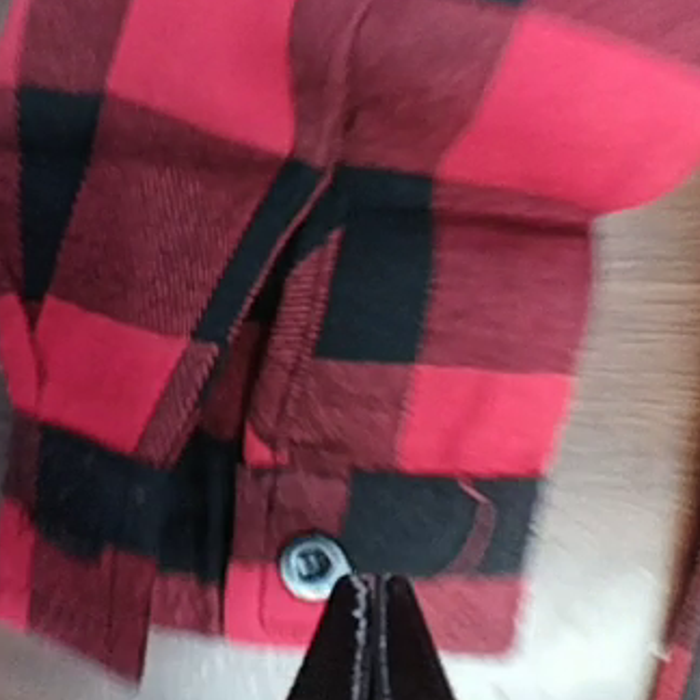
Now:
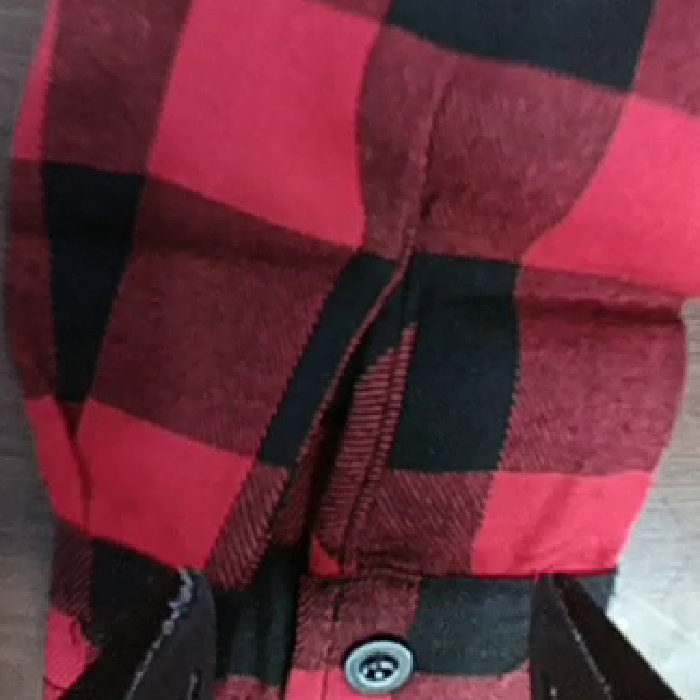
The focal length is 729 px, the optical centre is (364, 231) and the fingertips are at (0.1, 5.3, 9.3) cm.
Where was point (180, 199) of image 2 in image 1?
[134, 116]
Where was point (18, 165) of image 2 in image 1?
out of view
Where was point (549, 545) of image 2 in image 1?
[473, 442]
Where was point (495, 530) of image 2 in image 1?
[420, 424]
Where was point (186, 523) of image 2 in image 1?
[126, 404]
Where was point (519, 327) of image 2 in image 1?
[436, 231]
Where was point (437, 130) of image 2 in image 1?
[359, 48]
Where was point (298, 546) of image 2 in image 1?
[235, 439]
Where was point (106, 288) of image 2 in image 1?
[67, 195]
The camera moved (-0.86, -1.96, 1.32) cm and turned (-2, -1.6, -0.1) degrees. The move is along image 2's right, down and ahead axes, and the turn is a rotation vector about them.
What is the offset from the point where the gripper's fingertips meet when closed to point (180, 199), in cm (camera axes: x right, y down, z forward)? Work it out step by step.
Match in image 1: (134, 116)
Lens distortion: small
Without the rotation = (134, 116) rotated by (2, 1.6, 0.1) degrees = (155, 90)
Parallax in y = 90 - 199 = -109 px
Pixels from centre = 90 - 231 = -141 px
Depth = (focal length * move down - pixels from centre * move ahead) / parallax = (729 * (-1.96) - (-141) * 1.32) / (-109) = (-1428.84 - (-186.12)) / (-109) = -1242.72 / (-109) = 11.4 cm
Right of the camera = (x - centre x) * depth / focal length = (180 - 364) * 11.4 / 729 = -2.9 cm
Down from the camera = (y - centre y) * depth / focal length = (199 - 231) * 11.4 / 729 = -0.5 cm
Offset = (right, down, depth) - fingertips = (-2.9, -0.5, 11.4) - (0.1, 5.3, 9.3) = (-3.0, -5.8, 2.1) cm
Between the fingers? no
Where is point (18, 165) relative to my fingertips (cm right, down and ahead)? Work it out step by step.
Match in image 1: out of view, so can't triangulate
Depth ≈ 10.8 cm
Right of the camera ≈ -5.6 cm
Down from the camera ≈ -1.1 cm
Offset = (right, down, depth) - fingertips = (-5.6, -1.1, 10.8) - (0.1, 5.3, 9.3) = (-5.7, -6.4, 1.5) cm
Between the fingers? no
